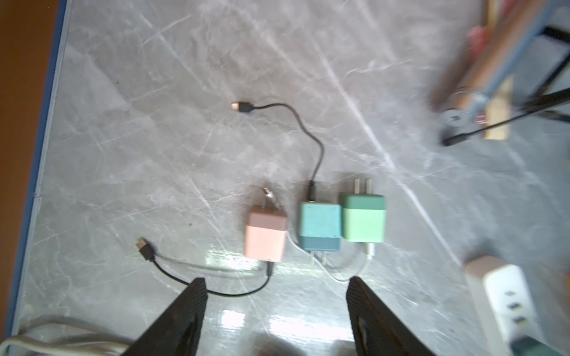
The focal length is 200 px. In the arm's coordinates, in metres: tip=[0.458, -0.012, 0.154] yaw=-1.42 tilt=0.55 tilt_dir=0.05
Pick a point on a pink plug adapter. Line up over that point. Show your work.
Pink plug adapter: at (266, 227)
Where the gripper would land: (272, 238)
Gap right in the image ≈ -0.007 m
Gap up in the image ≈ 0.010 m
Image right, in the arm's axes = (cos(yaw), sin(yaw)) = (cos(-1.42), sin(-1.42)) = (0.150, -0.989)
Image up, in the arm's axes = (-sin(yaw), cos(yaw)) = (0.989, 0.150)
Move = gap right × image right + gap up × image up = -0.007 × (0.150, -0.989) + 0.010 × (0.989, 0.150) = (0.009, 0.008) m
Target = tip + move = (0.458, -0.012) + (0.009, 0.008) = (0.467, -0.004) m
Length of the move = √(0.009² + 0.008²) = 0.012 m
Lined up before the move (within 0.02 m)? 0.012 < 0.02, so yes
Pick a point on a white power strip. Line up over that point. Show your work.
White power strip: at (495, 278)
Where the gripper would land: (272, 238)
Gap right in the image ≈ 0.230 m
Gap up in the image ≈ -0.042 m
Image right, in the arm's axes = (cos(yaw), sin(yaw)) = (cos(-1.42), sin(-1.42)) = (0.150, -0.989)
Image up, in the arm's axes = (-sin(yaw), cos(yaw)) = (0.989, 0.150)
Move = gap right × image right + gap up × image up = 0.230 × (0.150, -0.989) + (-0.042) × (0.989, 0.150) = (-0.007, -0.234) m
Target = tip + move = (0.458, -0.012) + (-0.007, -0.234) = (0.451, -0.246) m
Length of the move = √((-0.007)² + (-0.234)²) = 0.234 m
Lined up before the move (within 0.02 m)? 0.234 ≥ 0.02, so no
